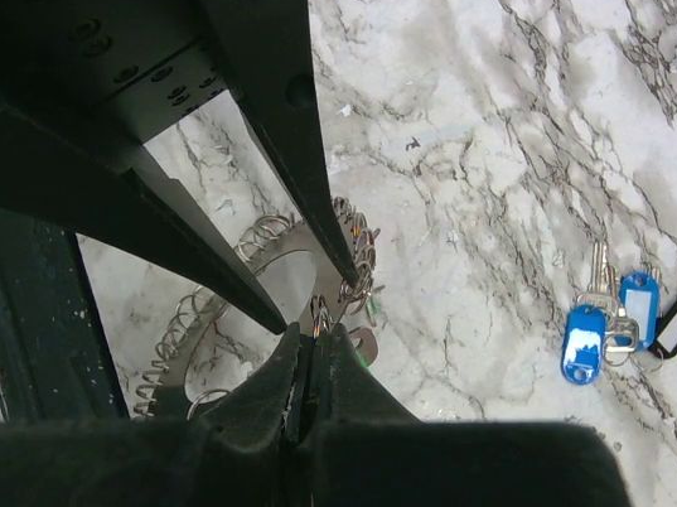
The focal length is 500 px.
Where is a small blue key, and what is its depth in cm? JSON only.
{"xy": [583, 353], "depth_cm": 29.7}
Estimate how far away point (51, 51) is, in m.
0.088
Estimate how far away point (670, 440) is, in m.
0.304
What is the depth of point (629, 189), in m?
0.311
